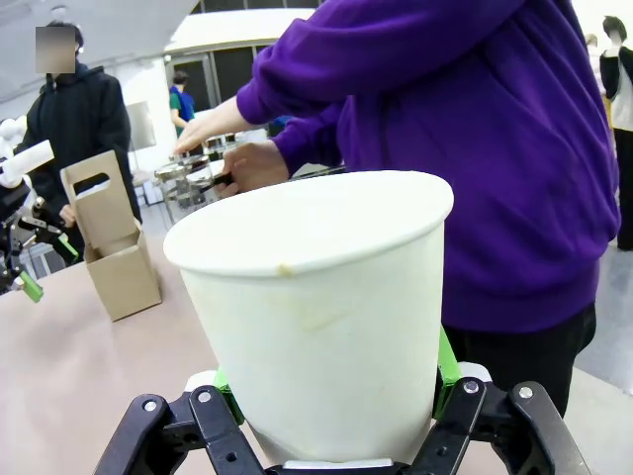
Estimate depth: pixel (587, 396). Answer in mm.
Answer: 1040 mm
Estimate the camera's range to pixel (497, 423). Answer in mm.
Answer: 81 mm
How far is pixel (135, 47) from me, looking through this camera? Answer in mm.
Answer: 4566 mm
Is the distance from the camera to pixel (164, 287) smaller than the distance from the camera to pixel (113, 60)?
Answer: Yes
Along the viewing direction, how far away is pixel (282, 316)? Answer in mm.
Answer: 67 mm
